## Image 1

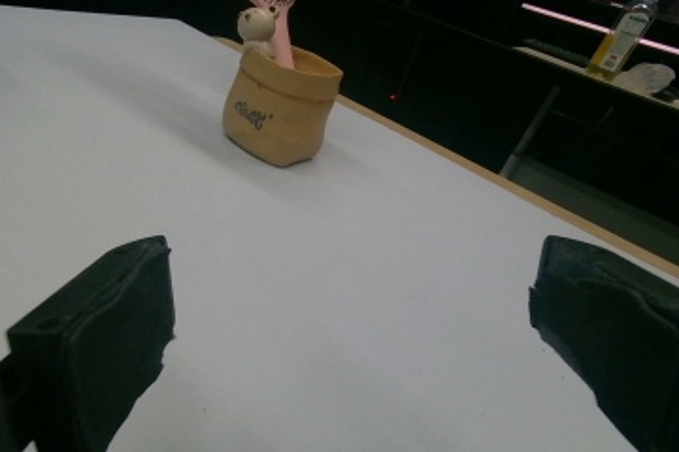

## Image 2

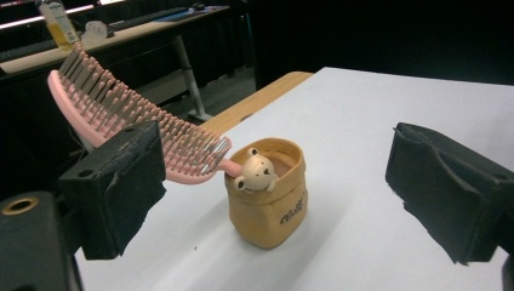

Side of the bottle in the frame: left.
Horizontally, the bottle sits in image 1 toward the right.
